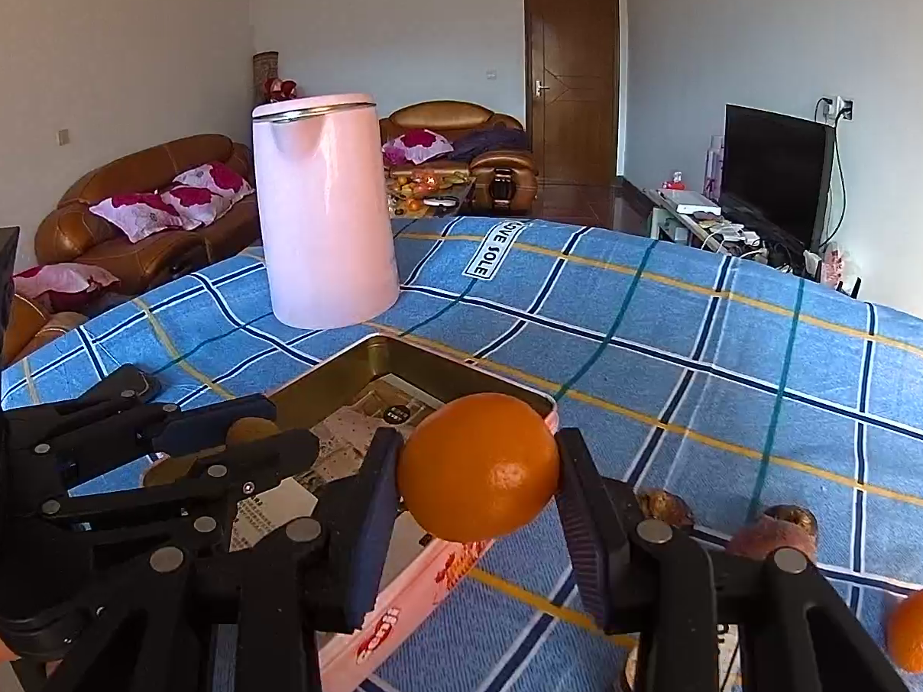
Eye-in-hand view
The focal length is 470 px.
Question: Would you mind estimating how wide the orange at (478, 467) is? (in cm)
Answer: 3.8

Question: What distance is the orange at (478, 467) from the camera at? (in cm)
Answer: 9.9

Question: If I'm looking through this camera, how far away is the pink kettle at (330, 257)? (in cm)
Answer: 41.2

